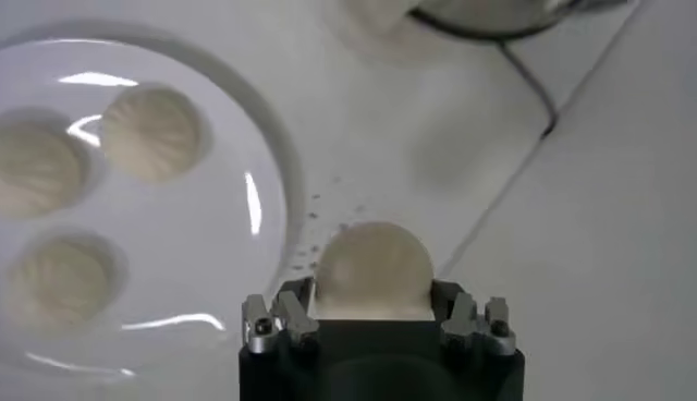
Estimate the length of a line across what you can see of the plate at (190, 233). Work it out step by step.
Physical size ~ 32.0 cm
Opposite edges: (143, 48), (143, 365)
Size in pixels = 365 - 48 = 317 px
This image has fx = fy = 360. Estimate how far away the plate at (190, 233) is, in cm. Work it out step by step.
Distance from the camera = focal length * physical size / size in pixels = 360 * 32.0 / 317 = 36.3 cm
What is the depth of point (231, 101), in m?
0.339
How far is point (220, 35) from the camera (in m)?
0.349
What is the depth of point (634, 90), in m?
0.524
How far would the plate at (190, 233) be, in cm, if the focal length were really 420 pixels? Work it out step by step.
Distance from the camera = focal length * physical size / size in pixels = 420 * 32.0 / 317 = 42.4 cm
